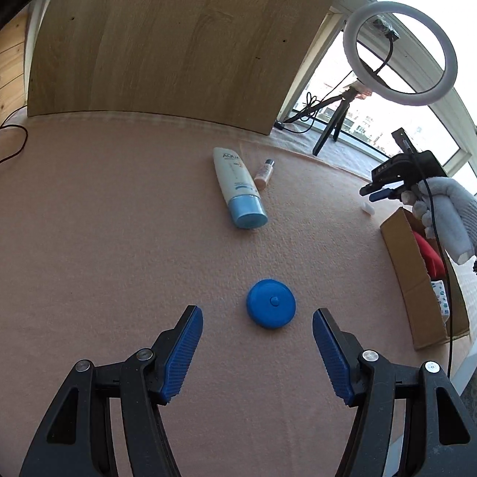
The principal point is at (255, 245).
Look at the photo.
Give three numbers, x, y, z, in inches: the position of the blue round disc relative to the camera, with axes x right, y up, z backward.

(0.5, -1.9, -8.5)

